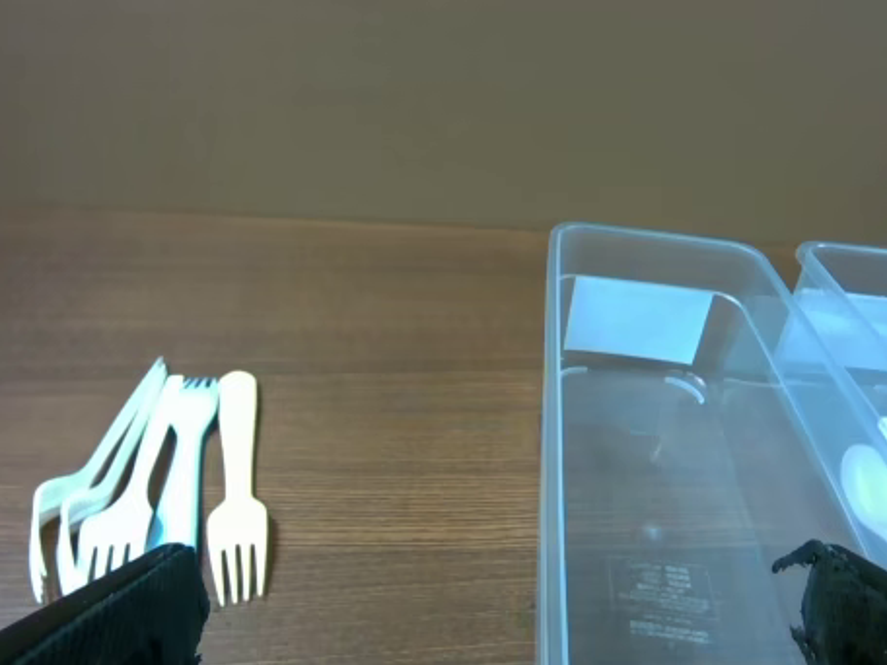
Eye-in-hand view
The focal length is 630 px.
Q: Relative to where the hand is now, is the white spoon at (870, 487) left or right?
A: Hmm, right.
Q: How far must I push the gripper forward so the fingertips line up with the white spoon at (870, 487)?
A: Around 17.3 cm to go.
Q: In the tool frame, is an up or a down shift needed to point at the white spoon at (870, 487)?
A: Move down.
